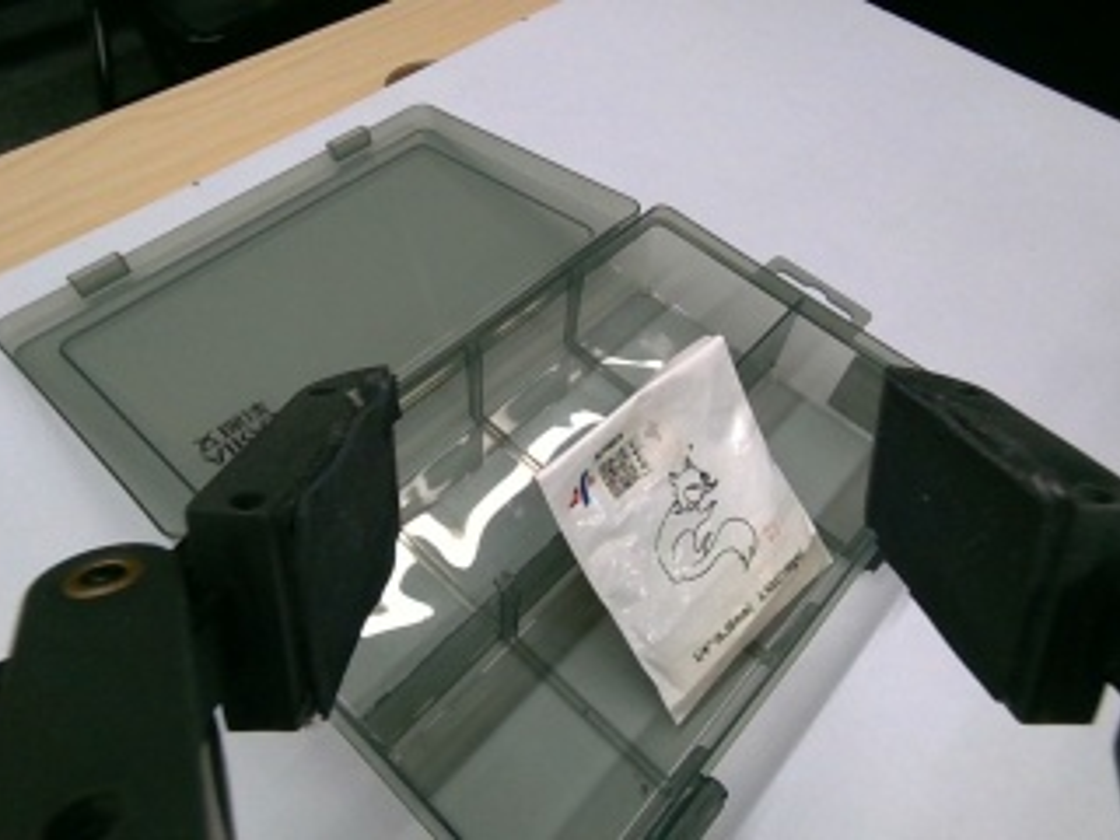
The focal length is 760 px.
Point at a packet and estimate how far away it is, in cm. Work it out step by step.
Pixel: (684, 519)
Edges: (623, 407), (758, 628)
Size in the image = sqrt((758 - 623)^2 + (628 - 407)^2) = 259 px
Physical size ≈ 7.7 cm
Depth = focal length * physical size / size in the image = 760 * 7.7 / 259 = 22.6 cm
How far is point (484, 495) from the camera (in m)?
0.25
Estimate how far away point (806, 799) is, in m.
0.21
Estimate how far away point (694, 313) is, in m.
0.30
